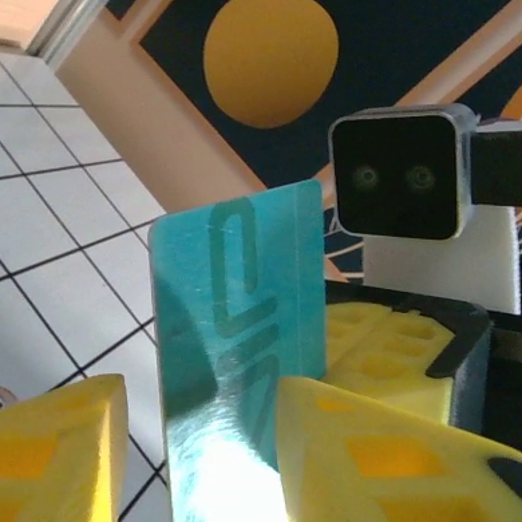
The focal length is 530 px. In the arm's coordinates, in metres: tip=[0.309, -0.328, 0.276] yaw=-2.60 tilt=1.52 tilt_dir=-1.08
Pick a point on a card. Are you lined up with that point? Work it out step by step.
Card: at (234, 301)
Going straight down, the gripper lands at: (199, 401)
Offset right in the image ≈ -0.005 m, ignoring height (the point only appears right of the landing spot because of the viewpoint)
Offset up in the image ≈ 0.009 m
Image right, in the arm's axes = (cos(yaw), sin(yaw)) = (cos(-2.60), sin(-2.60)) = (-0.857, -0.516)
Image up, in the arm's axes = (-sin(yaw), cos(yaw)) = (0.516, -0.857)
Move = offset right × image right + offset up × image up = -0.005 × (-0.857, -0.516) + 0.009 × (0.516, -0.857) = (0.009, -0.005) m
Target = tip + move = (0.309, -0.328) + (0.009, -0.005) = (0.318, -0.333) m
Length of the move = √(0.009² + (-0.005)²) = 0.010 m
Lined up (within 0.02 m)? 0.010 < 0.02, so yes
